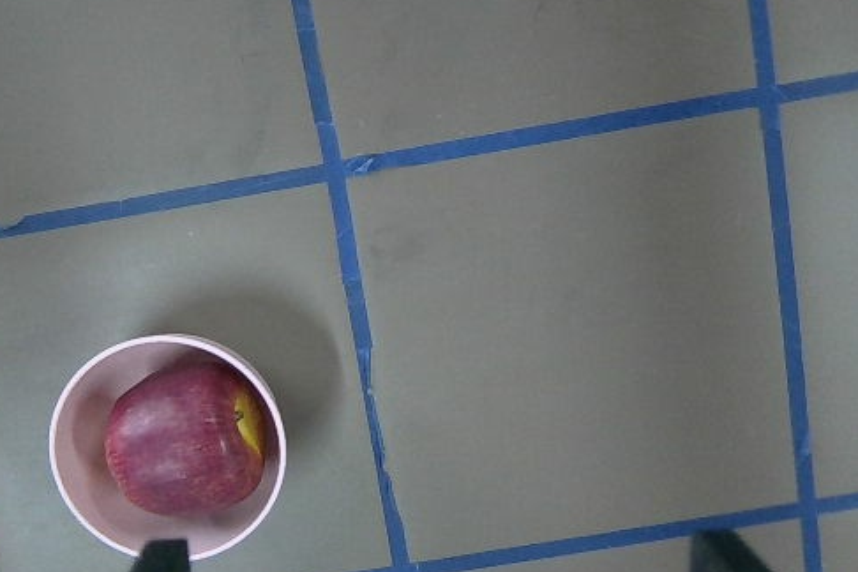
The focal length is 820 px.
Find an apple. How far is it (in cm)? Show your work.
Pixel: (184, 440)
Opposite edges: (106, 436), (263, 436)
Apparent span = 263 − 106 = 157 px
Physical span ≈ 7.8 cm
Distance from the camera = focal length × physical span ÷ apparent span = 820 × 7.8 ÷ 157 = 40.7 cm
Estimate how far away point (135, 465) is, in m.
0.401
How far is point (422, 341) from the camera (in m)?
0.459
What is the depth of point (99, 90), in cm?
44.2
